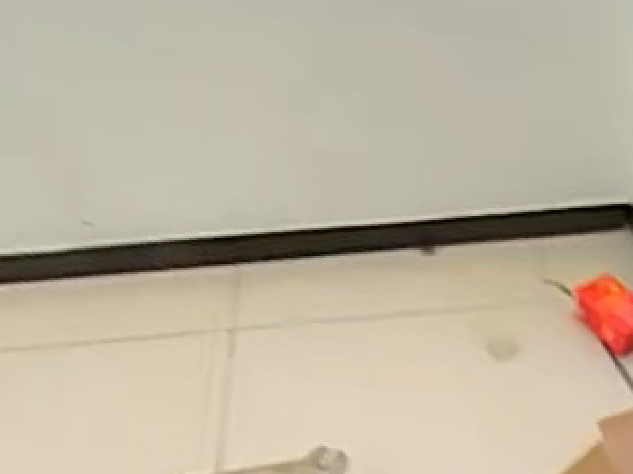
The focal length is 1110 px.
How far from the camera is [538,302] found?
150.7cm

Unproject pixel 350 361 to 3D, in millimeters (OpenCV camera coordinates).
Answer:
(45, 165, 1472)

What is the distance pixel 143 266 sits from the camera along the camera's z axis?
1655mm

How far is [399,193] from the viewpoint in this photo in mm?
1598

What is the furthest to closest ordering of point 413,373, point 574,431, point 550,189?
point 550,189 → point 413,373 → point 574,431

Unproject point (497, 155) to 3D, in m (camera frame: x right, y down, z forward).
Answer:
(0.258, -0.117, 1.574)

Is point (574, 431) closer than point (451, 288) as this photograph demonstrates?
Yes

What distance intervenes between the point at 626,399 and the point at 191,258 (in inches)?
26.21

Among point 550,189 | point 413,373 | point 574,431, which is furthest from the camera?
point 550,189

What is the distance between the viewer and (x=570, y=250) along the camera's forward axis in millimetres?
1608

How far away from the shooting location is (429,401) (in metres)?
1.383

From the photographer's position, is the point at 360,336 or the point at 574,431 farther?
the point at 360,336

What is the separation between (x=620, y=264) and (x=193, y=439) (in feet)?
2.156

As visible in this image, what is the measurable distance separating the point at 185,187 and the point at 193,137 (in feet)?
0.275

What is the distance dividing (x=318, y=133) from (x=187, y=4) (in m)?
0.272

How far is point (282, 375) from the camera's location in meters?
1.470

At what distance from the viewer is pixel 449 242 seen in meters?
1.628

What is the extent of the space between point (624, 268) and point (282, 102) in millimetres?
553

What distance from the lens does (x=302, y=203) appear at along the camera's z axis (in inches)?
62.94

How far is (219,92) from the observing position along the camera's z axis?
149.6 cm

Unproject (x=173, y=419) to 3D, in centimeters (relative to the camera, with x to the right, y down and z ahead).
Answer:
(-18.1, 23.5, 147.3)

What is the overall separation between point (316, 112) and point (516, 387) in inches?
18.45
